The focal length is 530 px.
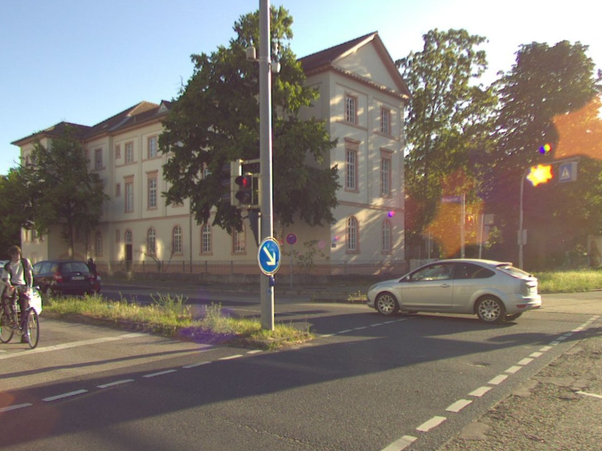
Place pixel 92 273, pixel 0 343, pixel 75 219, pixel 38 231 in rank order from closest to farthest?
pixel 0 343 < pixel 92 273 < pixel 38 231 < pixel 75 219

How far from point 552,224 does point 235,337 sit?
31990 mm

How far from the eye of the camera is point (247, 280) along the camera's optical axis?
30.5 metres

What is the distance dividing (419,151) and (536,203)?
29.0 ft

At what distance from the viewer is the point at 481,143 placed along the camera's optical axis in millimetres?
40321

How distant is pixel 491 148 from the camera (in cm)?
4372

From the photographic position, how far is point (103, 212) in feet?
157

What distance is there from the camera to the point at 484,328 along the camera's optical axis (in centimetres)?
1108

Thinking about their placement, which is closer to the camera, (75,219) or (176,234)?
(176,234)

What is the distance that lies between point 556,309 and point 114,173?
1688 inches

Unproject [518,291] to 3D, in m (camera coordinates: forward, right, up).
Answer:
(12.02, 4.80, -1.43)

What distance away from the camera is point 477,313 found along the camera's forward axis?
1258 centimetres

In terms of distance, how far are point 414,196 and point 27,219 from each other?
3239cm

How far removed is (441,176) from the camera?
129 feet

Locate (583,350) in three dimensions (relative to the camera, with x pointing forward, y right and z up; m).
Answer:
(8.32, 4.32, -1.87)

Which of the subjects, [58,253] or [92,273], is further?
[58,253]

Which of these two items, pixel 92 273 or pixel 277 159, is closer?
pixel 92 273

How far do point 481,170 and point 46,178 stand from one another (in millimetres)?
36281

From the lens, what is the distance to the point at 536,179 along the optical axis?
3784cm

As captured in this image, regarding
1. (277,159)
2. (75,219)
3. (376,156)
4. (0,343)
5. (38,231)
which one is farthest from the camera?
(75,219)

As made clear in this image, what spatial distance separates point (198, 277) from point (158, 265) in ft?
24.1

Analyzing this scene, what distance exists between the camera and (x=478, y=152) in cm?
3991

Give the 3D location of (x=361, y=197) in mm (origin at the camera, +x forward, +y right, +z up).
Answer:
(34663, 3896, 1730)
